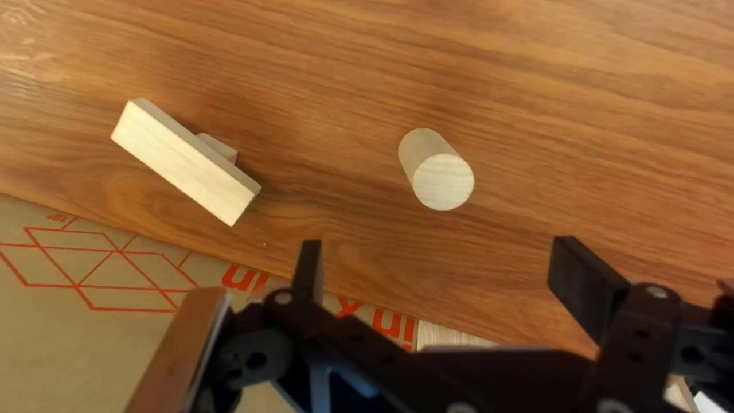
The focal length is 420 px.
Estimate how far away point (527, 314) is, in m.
0.309
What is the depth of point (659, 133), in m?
0.253
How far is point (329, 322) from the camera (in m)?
0.097
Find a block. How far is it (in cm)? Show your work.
Pixel: (149, 133)
Edge pixels: (122, 114), (246, 206)
Size in pixels = √((246 − 122)² + (206 − 114)²) = 154 px
Actual size ≈ 9.0 cm
Depth = focal length × actual size / size in pixels = 420 × 9.0 / 154 = 24.5 cm
